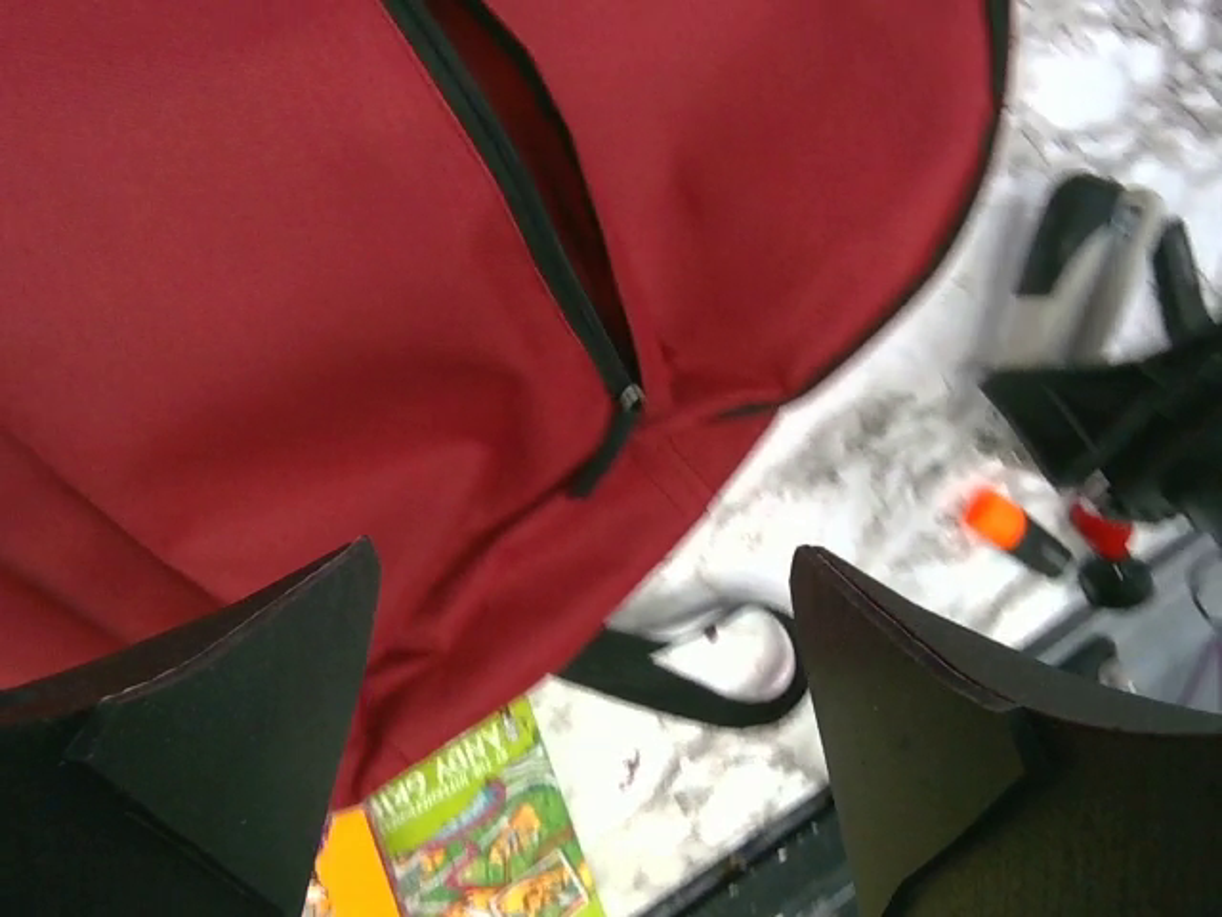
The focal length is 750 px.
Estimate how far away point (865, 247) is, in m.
0.277
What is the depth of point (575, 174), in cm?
25.0
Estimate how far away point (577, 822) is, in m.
0.378
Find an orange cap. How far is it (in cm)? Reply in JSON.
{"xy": [995, 516], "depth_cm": 44.1}
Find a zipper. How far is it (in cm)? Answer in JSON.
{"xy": [554, 258], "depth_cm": 21.8}
